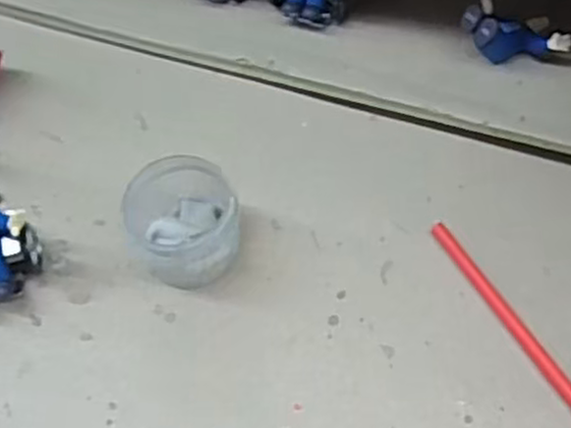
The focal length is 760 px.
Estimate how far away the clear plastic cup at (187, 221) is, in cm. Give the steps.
Endpoints: (181, 154), (181, 288)
Physical size ≈ 6.7 cm
Size in the image = 288 - 154 = 134 px
Depth = focal length · physical size / size in the image = 760 · 6.7 / 134 = 38.0 cm
